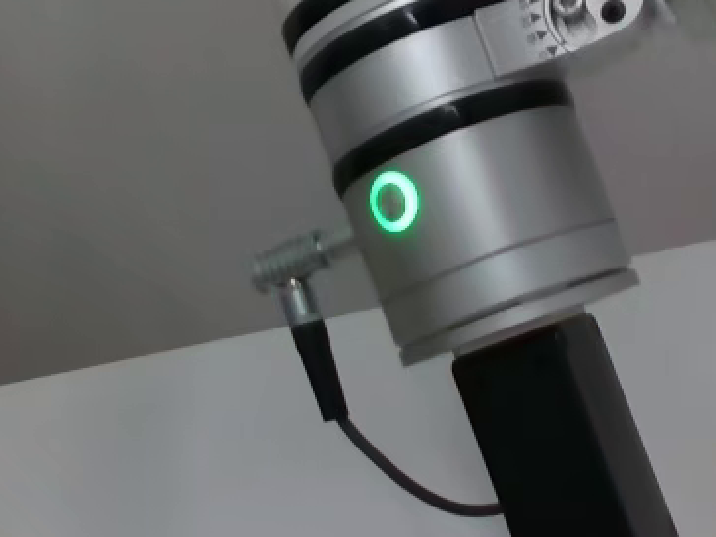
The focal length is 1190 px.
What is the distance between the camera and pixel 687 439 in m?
0.605

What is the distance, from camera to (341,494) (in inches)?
24.11

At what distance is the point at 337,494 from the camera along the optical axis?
61.3 centimetres

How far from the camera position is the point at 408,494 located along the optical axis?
60.5 centimetres
